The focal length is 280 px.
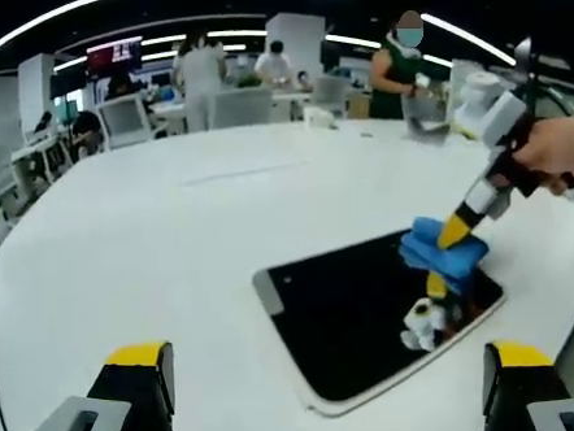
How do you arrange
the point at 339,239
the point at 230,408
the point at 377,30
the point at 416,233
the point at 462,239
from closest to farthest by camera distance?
the point at 230,408
the point at 462,239
the point at 416,233
the point at 339,239
the point at 377,30

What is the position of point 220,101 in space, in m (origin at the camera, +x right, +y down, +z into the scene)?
(-0.428, -0.699, 1.579)

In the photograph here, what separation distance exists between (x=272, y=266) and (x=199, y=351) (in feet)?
0.389

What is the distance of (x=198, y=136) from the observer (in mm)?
979

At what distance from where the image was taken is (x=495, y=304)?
20.5 cm

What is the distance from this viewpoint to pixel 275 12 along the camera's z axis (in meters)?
4.603

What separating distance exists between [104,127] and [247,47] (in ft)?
14.895

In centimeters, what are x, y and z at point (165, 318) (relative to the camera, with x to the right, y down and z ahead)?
(-11.4, 9.3, 22.5)

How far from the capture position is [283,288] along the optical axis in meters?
0.254

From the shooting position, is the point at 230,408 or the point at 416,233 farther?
the point at 416,233

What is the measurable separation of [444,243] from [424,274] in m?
0.043

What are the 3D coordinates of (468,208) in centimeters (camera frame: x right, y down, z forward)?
(17.7, -0.8, 23.0)

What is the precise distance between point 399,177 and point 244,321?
0.446 meters

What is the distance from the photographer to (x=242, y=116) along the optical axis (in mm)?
1673

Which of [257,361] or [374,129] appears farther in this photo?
[374,129]

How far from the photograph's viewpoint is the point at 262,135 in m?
0.922

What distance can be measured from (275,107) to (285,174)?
261.8cm

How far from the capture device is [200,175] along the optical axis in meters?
0.564

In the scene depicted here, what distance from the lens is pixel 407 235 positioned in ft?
0.992

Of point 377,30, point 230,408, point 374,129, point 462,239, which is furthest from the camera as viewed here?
point 377,30

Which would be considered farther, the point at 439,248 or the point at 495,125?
the point at 439,248

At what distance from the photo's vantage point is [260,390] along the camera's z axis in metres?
0.165

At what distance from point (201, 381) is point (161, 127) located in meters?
2.263
